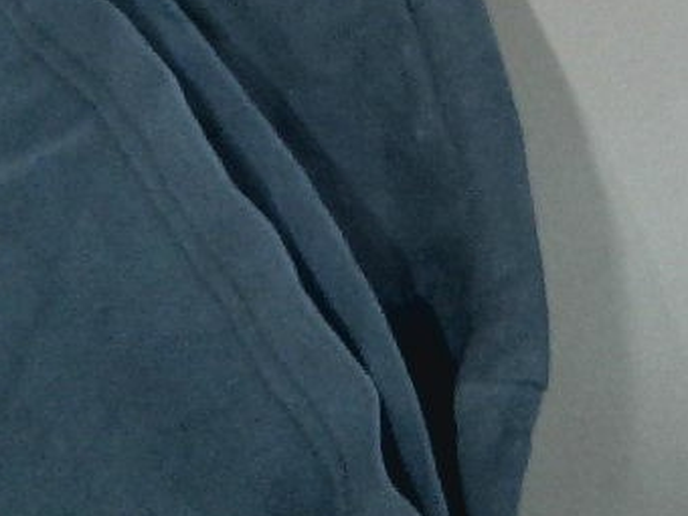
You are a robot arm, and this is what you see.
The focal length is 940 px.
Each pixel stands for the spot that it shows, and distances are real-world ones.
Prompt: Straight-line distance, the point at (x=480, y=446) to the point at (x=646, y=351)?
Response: 42 mm

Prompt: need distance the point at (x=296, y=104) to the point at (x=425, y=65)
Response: 30 mm

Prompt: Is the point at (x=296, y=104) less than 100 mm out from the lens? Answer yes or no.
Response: No

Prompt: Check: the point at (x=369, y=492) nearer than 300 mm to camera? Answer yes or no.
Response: Yes

